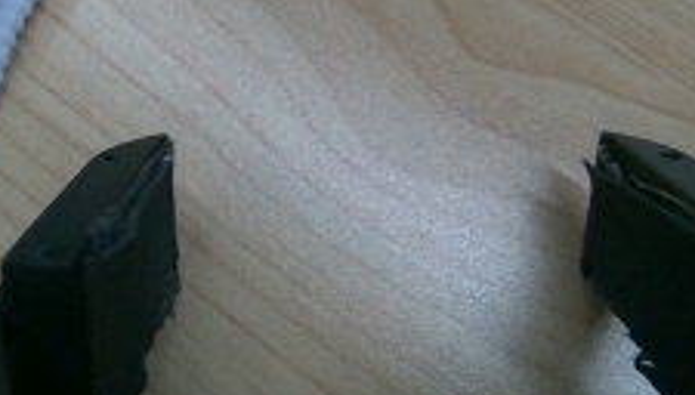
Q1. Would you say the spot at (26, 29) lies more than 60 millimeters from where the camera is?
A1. yep

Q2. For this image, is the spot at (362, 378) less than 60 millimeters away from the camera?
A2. nope

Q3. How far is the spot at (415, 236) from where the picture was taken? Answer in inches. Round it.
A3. 4

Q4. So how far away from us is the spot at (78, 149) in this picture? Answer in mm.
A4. 113

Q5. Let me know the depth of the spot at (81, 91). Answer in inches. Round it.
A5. 5

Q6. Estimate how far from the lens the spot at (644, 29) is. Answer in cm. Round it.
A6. 12

